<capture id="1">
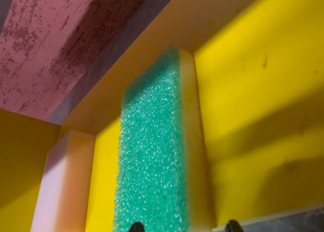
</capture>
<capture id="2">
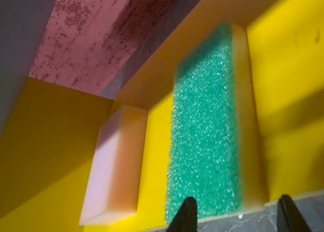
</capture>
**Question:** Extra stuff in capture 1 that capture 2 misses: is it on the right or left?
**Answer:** right

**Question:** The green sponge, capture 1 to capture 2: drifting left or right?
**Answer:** right

